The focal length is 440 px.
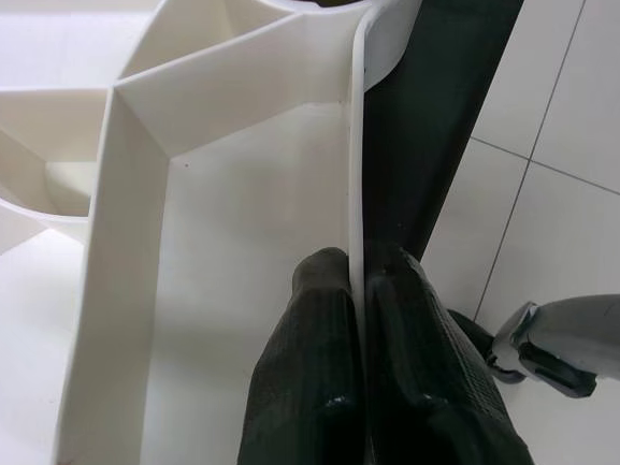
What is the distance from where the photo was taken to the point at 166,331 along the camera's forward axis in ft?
0.462

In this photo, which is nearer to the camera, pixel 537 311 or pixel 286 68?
pixel 286 68

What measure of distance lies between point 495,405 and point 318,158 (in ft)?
0.353

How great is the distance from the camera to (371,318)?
0.073 m

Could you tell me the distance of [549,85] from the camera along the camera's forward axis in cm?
93.5

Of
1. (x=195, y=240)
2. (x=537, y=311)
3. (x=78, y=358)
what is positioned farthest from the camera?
(x=537, y=311)

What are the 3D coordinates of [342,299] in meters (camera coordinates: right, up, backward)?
(0.005, -0.011, -0.071)

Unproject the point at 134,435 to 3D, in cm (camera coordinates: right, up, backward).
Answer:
(-5.1, -5.9, -12.7)

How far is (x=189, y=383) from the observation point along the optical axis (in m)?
0.133

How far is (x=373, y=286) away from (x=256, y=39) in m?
0.105

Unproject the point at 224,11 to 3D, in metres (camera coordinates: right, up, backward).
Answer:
(-0.033, 0.086, -0.172)

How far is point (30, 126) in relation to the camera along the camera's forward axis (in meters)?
0.176

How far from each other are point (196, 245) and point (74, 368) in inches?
2.15

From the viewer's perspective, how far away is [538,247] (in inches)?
33.12

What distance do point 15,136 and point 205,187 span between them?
8.7 centimetres

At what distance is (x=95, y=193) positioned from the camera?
5.18 inches

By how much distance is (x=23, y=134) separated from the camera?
17.9 cm

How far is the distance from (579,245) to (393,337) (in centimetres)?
91.1

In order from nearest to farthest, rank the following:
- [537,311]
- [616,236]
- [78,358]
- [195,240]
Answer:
1. [78,358]
2. [195,240]
3. [537,311]
4. [616,236]

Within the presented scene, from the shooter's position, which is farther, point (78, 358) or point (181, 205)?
point (181, 205)

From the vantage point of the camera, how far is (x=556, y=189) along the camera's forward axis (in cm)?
86.8

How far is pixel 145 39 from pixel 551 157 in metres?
0.917
